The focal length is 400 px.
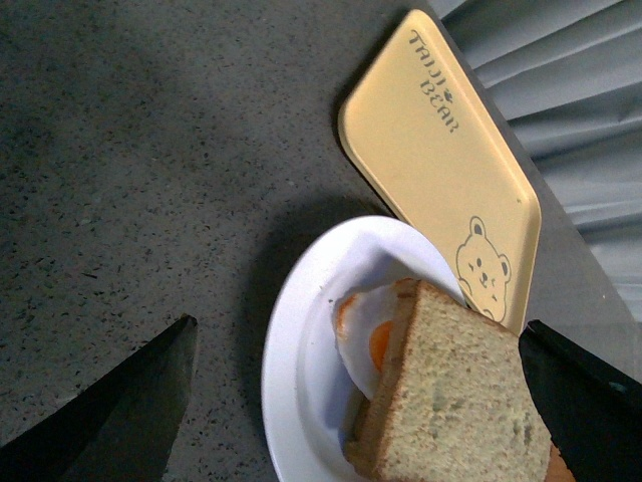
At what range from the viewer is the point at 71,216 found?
170 millimetres

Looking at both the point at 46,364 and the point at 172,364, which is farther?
the point at 46,364

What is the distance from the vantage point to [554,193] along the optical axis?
0.596 meters

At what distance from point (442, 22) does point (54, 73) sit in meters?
0.466

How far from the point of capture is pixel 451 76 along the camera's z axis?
0.450 metres

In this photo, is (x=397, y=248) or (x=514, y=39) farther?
(x=514, y=39)

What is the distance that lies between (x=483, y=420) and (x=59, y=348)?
0.765 feet

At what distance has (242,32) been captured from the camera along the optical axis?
256 mm

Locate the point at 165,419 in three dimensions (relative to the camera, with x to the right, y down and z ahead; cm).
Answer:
(-3.3, 3.6, 8.4)

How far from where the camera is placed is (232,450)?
0.650ft

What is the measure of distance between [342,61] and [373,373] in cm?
24.0

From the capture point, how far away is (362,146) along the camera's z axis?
0.312 meters

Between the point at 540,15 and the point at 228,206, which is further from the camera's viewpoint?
the point at 540,15

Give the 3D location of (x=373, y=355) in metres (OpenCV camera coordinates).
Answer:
(0.033, 0.068, 0.249)

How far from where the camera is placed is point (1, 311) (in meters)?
0.148

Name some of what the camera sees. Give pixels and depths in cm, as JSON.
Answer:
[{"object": "fried egg", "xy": [362, 336], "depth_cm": 25.6}]

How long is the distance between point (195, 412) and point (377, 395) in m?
0.101

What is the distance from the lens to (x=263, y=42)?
268 mm
